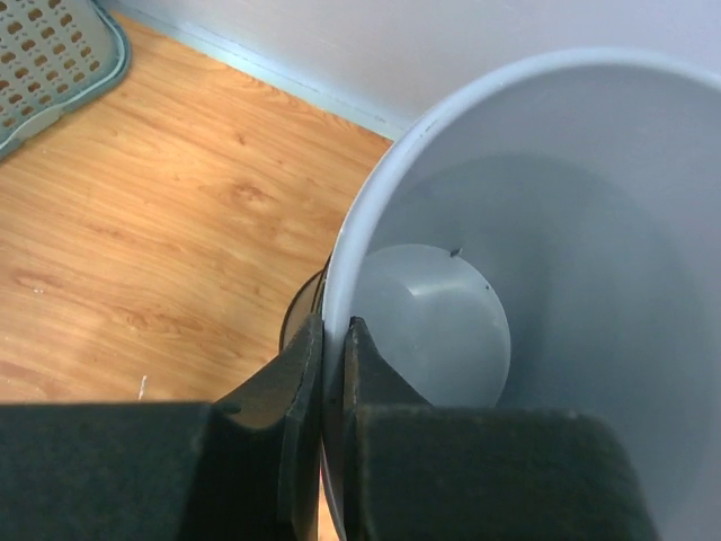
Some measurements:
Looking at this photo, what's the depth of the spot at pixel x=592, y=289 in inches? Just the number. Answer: 8.8
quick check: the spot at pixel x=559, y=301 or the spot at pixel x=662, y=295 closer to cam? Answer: spot at pixel x=662, y=295
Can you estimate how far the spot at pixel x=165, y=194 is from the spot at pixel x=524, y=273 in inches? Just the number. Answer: 17.5
